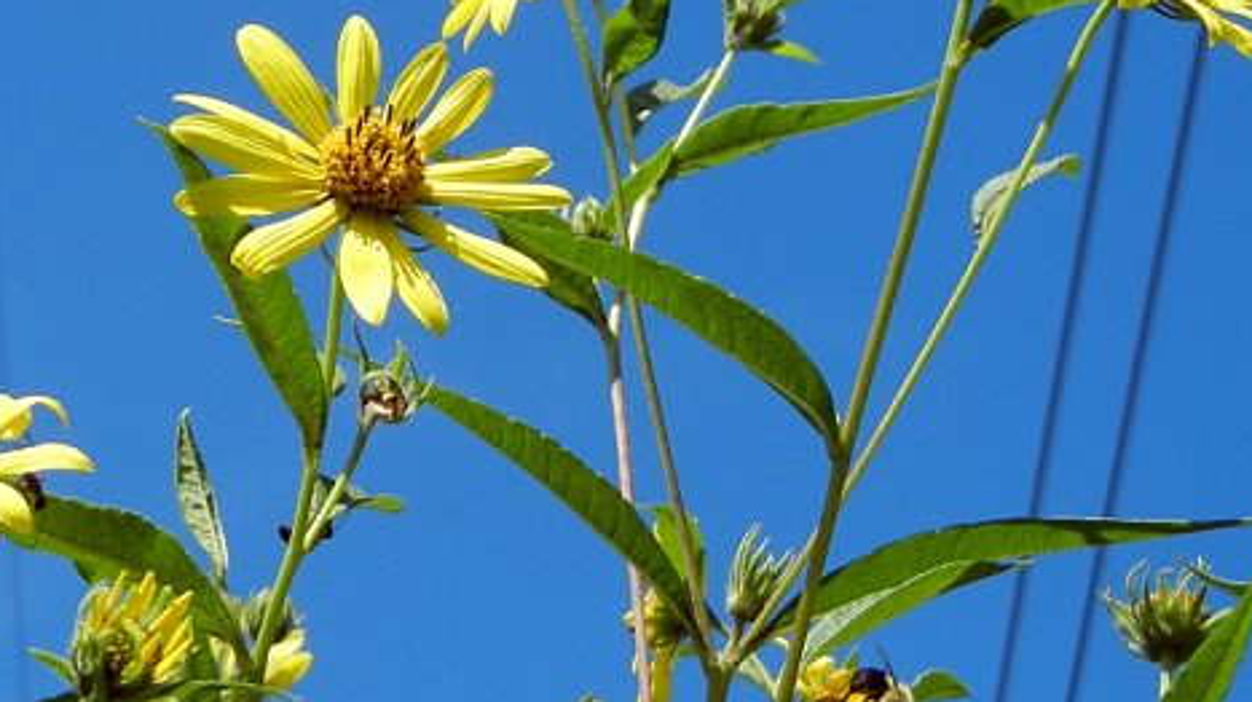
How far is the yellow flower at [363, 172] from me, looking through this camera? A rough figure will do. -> Roughly 54 centimetres.
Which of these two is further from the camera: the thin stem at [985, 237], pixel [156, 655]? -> The thin stem at [985, 237].
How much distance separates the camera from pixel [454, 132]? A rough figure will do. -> It's roughly 55 centimetres from the lens.
